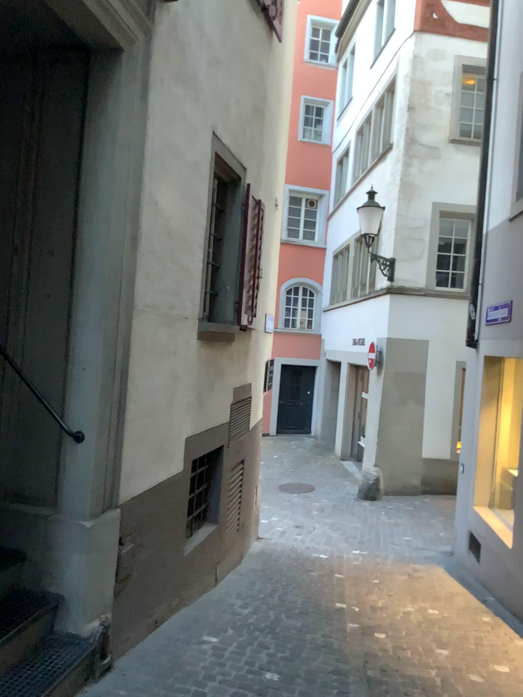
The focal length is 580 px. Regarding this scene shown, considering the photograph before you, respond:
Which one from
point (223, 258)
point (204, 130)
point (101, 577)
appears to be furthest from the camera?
point (223, 258)

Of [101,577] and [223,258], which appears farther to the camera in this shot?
[223,258]

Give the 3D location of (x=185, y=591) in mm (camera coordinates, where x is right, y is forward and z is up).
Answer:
(-556, 4273, -1850)

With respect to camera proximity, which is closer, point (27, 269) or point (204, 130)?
point (27, 269)

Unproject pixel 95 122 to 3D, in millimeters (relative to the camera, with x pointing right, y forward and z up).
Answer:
(-840, 2938, 1111)

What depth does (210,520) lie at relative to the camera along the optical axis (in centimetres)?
478

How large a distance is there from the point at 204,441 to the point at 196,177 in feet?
6.56

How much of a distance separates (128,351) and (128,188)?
845mm

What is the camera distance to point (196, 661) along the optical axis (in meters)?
3.34

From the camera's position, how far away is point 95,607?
294 centimetres

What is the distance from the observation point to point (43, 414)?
3037 mm

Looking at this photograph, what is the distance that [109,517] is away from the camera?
299 cm

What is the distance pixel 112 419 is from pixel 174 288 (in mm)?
999

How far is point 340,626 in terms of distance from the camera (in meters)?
4.32

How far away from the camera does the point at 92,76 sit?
2.96 meters

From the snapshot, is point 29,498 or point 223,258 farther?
point 223,258

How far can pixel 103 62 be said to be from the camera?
295 cm

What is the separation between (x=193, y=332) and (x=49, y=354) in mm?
1193

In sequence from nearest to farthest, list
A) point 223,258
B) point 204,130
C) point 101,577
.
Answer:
point 101,577
point 204,130
point 223,258

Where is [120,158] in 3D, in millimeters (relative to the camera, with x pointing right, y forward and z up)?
(-714, 2936, 930)

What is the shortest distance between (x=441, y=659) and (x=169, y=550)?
200 centimetres

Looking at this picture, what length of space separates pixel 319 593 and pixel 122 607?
2160 millimetres

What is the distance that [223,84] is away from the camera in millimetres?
4367
